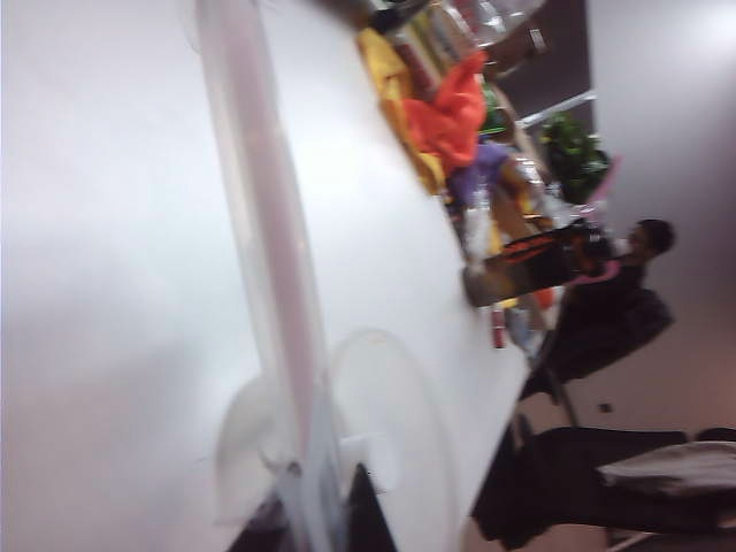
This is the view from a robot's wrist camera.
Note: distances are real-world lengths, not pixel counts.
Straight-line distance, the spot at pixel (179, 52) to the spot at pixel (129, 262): 178 mm.
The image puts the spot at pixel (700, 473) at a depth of 1377 mm.
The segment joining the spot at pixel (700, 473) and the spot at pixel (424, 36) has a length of 1317 mm.
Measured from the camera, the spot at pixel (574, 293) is 3014 mm away.
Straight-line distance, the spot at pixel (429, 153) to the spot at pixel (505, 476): 1046 mm.
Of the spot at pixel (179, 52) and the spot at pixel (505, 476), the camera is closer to the spot at pixel (179, 52).
